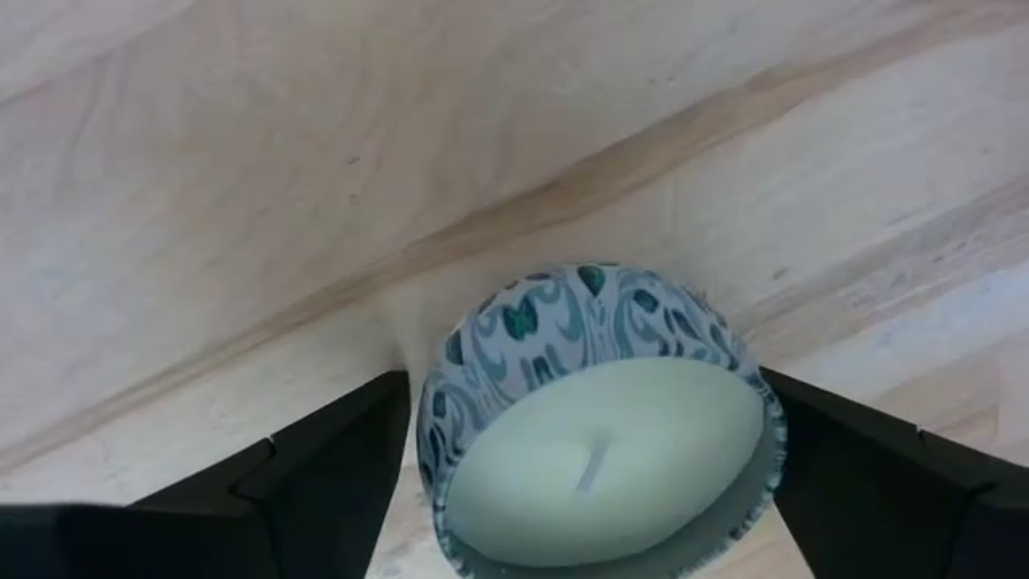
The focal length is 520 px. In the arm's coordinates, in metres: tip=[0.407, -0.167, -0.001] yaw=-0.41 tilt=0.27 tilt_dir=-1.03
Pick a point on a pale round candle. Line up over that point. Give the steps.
Pale round candle: at (616, 451)
Spot straight below the gripper: (567, 385)
Offset right in the image ≈ 0.004 m
Offset up in the image ≈ -0.002 m
Image right, in the arm's axes = (cos(yaw), sin(yaw)) = (cos(-0.41), sin(-0.41)) = (0.917, -0.399)
Image up, in the arm's axes = (-sin(yaw), cos(yaw)) = (0.399, 0.917)
Move = offset right × image right + offset up × image up = 0.004 × (0.917, -0.399) + (-0.002) × (0.399, 0.917) = (0.003, -0.003) m
New position = tip + move = (0.407, -0.167) + (0.003, -0.003) = (0.410, -0.170) m
Length of the move = √(0.003² + (-0.003)²) = 0.004 m
Lined up before the move (within 0.02 m)? 0.004 < 0.02, so yes
